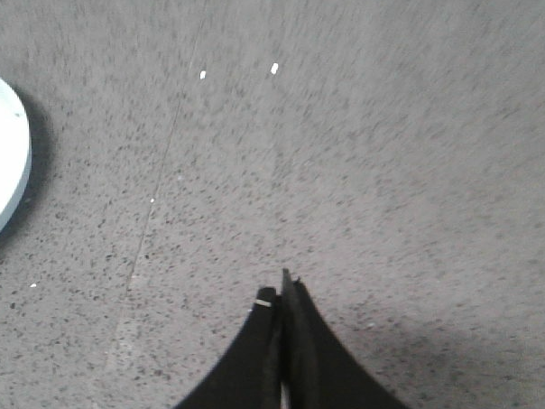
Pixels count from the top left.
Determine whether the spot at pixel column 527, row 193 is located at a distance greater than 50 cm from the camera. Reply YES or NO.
NO

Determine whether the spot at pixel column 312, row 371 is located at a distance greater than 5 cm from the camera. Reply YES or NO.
YES

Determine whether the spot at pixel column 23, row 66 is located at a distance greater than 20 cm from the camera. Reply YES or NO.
YES

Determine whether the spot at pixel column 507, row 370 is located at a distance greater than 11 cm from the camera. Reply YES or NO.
YES

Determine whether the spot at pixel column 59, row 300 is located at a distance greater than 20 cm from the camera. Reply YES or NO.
YES

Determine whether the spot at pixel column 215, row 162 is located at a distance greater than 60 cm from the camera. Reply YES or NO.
NO

